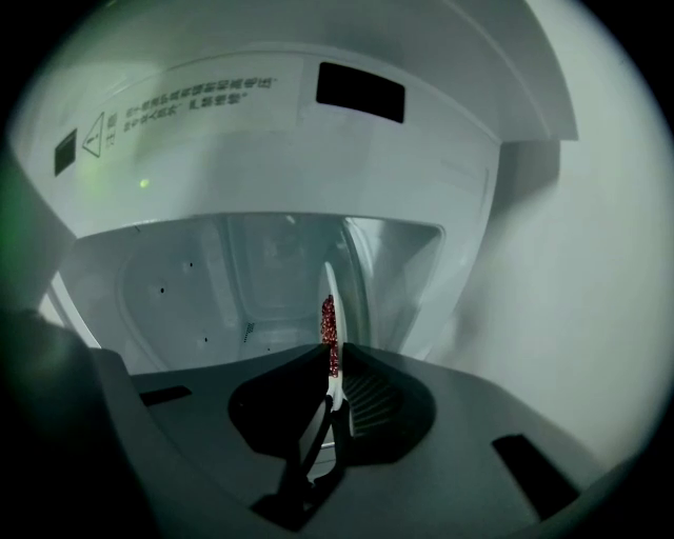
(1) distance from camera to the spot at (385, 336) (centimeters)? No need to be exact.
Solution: 11 cm
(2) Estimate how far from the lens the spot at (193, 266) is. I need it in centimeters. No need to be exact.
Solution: 18 cm
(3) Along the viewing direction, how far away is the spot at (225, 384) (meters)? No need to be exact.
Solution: 0.05 m
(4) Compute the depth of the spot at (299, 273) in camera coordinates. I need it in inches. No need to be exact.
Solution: 11 in
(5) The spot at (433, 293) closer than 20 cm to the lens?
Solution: yes
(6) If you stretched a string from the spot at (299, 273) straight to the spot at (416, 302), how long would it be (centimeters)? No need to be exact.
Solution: 24 cm
